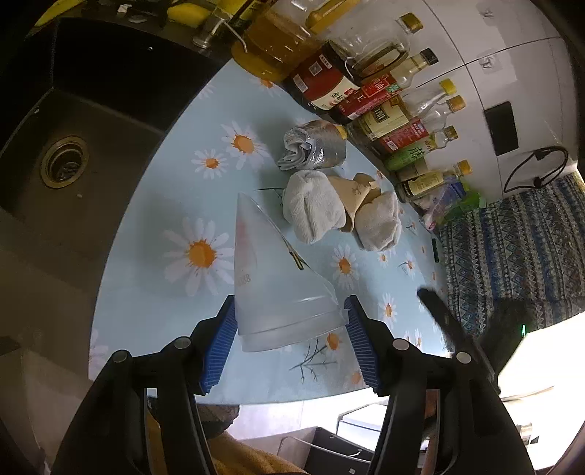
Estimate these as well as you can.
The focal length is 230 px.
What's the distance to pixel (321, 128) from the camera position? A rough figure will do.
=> About 24 centimeters.
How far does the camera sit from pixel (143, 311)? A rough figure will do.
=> About 13 centimeters.
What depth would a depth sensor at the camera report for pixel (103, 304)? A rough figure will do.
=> About 11 centimeters.
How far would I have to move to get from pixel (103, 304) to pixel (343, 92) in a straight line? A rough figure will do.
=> About 41 centimeters.
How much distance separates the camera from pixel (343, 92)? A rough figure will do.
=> About 30 centimeters.
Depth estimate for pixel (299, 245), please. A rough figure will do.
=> About 25 centimeters.
